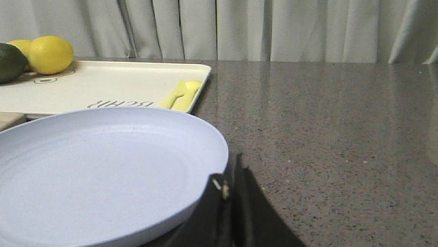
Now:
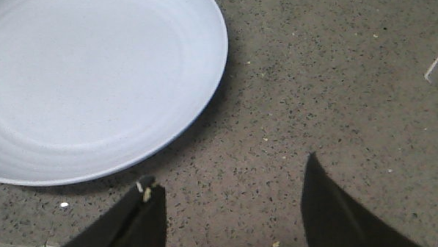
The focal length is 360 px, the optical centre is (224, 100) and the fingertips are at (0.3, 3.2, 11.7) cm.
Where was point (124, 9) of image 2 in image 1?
[137, 146]
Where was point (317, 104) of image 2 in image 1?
[320, 209]
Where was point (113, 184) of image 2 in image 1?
out of view
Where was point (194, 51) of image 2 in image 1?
[198, 170]
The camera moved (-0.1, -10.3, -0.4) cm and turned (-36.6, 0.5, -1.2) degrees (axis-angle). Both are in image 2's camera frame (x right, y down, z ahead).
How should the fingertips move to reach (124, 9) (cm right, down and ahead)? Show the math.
Match in image 1: (137, 146)
Lens distortion: small
Corrected for the turn = (137, 146) rotated by (36.6, -0.5, 1.2) degrees = (123, -105)
Disparity in y = -105 - 9 = -114 px
Pixels from centre = -105 - 100 = -205 px
Depth = (focal length * move down - pixels from centre * move ahead) / disparity = (360 * (-10.3) - (-205) * (-0.4)) / (-114) = (-3708 - 82) / (-114) = -3790 / (-114) = 33.2 cm
Right of the camera = (x - centre x) * depth / focal length = (124 - 224) * 33.2 / 360 = -9.2 cm
Down from the camera = (y - centre y) * depth / focal length = (9 - 100) * 33.2 / 360 = -8.4 cm
Offset = (right, down, depth) - fingertips = (-9.2, -8.4, 33.2) - (0.3, 3.2, 11.7) = (-9.5, -11.6, 21.5) cm
Would the fingertips close on that exact spot? no
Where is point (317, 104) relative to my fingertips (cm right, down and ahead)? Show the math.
Match in image 1: (320, 209)
Lens distortion: small
Corrected for the turn = (320, 209) rotated by (36.6, -0.5, 1.2) degrees = (318, -27)
Disparity in y = -27 - 104 = -131 px
Pixels from centre = -27 - 100 = -127 px
Depth = (focal length * move down - pixels from centre * move ahead) / disparity = (360 * (-10.3) - (-127) * (-0.4)) / (-131) = (-3708 - 50.8) / (-131) = -3758.8 / (-131) = 28.7 cm
Right of the camera = (x - centre x) * depth / focal length = (317 - 224) * 28.7 / 360 = 7.4 cm
Down from the camera = (y - centre y) * depth / focal length = (104 - 100) * 28.7 / 360 = 0.3 cm
Offset = (right, down, depth) - fingertips = (7.4, 0.3, 28.7) - (0.3, 3.2, 11.7) = (7.1, -2.9, 17.0) cm
Would the fingertips close on that exact spot? no
